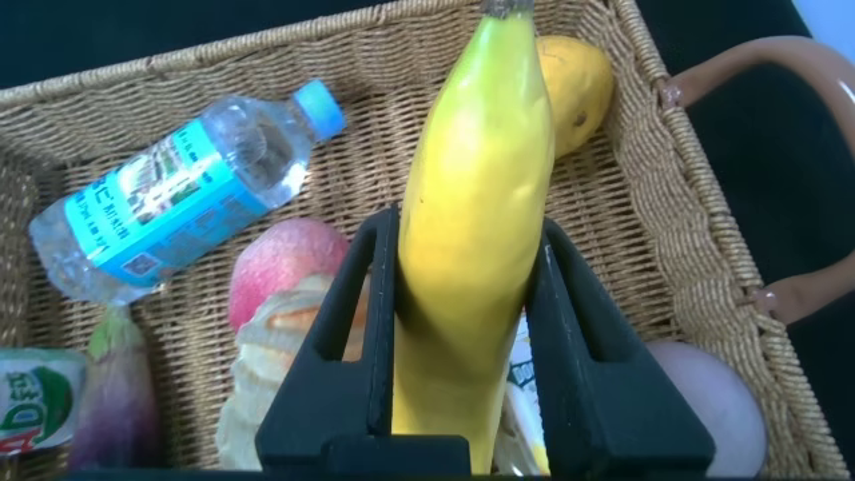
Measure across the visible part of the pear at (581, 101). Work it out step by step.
Actual span ≈ 5.5 cm
Endpoints: (571, 38), (587, 138)
Span in the image = √((587 − 571)² + (138 − 38)²) = 101 px
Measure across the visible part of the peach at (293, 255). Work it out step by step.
Actual span ≈ 5.8 cm
Endpoints: (229, 293), (337, 231)
Span in the image = √((337 − 229)² + (293 − 231)²) = 125 px
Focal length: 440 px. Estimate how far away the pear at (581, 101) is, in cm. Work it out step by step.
Distance from the camera = focal length × actual span ÷ span in the image = 440 × 5.5 ÷ 101 = 24.0 cm
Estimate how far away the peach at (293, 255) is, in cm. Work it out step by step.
Distance from the camera = focal length × actual span ÷ span in the image = 440 × 5.8 ÷ 125 = 20.4 cm
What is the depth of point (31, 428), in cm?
21.0
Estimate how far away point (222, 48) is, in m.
0.245
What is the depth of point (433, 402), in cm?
12.3
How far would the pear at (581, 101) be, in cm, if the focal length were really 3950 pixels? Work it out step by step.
Distance from the camera = focal length × actual span ÷ span in the image = 3950 × 5.5 ÷ 101 = 215.1 cm
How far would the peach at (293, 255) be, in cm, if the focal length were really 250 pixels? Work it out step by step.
Distance from the camera = focal length × actual span ÷ span in the image = 250 × 5.8 ÷ 125 = 11.6 cm
